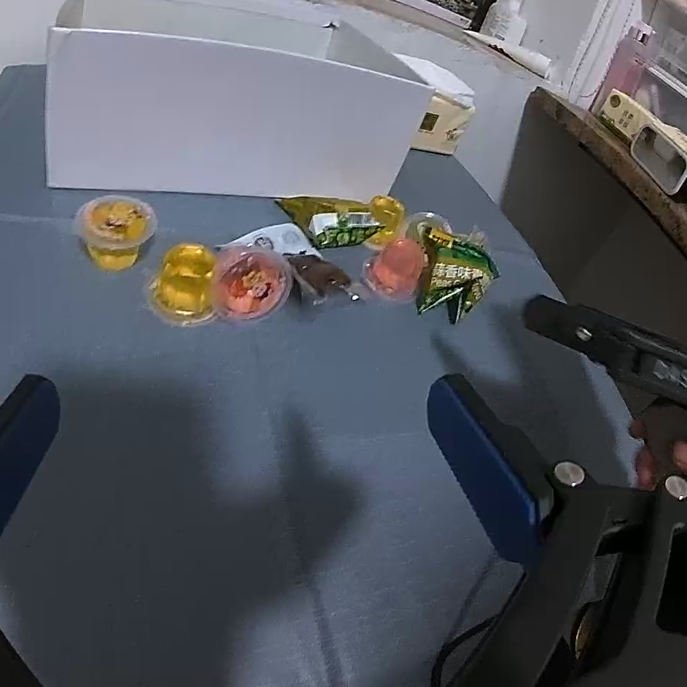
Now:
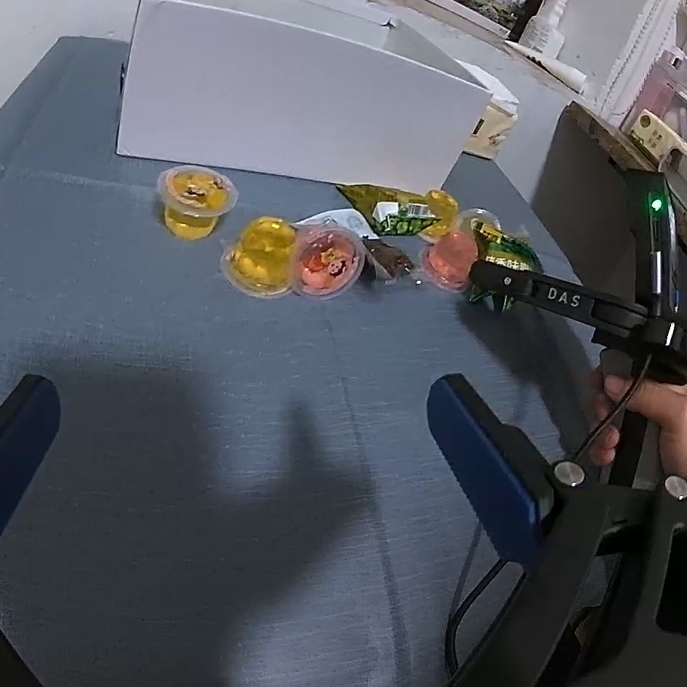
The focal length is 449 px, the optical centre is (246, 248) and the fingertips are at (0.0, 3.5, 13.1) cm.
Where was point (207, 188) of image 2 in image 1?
[126, 218]
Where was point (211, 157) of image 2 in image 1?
[148, 180]
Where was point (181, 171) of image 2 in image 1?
[103, 202]
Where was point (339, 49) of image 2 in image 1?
[268, 61]
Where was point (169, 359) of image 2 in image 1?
[104, 391]
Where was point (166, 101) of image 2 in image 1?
[88, 131]
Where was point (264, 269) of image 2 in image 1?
[187, 296]
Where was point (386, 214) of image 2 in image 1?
[324, 227]
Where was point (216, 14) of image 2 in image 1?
[133, 39]
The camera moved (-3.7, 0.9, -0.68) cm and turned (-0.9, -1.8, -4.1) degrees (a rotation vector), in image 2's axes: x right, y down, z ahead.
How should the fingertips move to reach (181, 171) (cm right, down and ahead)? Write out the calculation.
In image 1: (103, 202)
Lens distortion: too large to triangulate
Depth ~ 26.7 cm
Right of the camera = (x - centre x) * depth / focal length = (181 - 246) * 26.7 / 449 = -3.9 cm
Down from the camera = (y - centre y) * depth / focal length = (171 - 248) * 26.7 / 449 = -4.6 cm
From the fingertips = (right, down, depth) - fingertips = (-3.9, -4.6, 26.7) - (0.0, 3.5, 13.1) = (-3.9, -8.1, 13.6) cm
Between the fingers? no
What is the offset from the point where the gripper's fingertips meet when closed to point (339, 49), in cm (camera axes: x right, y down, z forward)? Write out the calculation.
In image 1: (268, 61)
Lens distortion: too large to triangulate
Depth ~ 27.6 cm
Right of the camera ~ 6.2 cm
Down from the camera ~ -13.4 cm
From the fingertips = (right, down, depth) - fingertips = (6.2, -13.4, 27.6) - (0.0, 3.5, 13.1) = (6.2, -16.9, 14.5) cm
Between the fingers? no
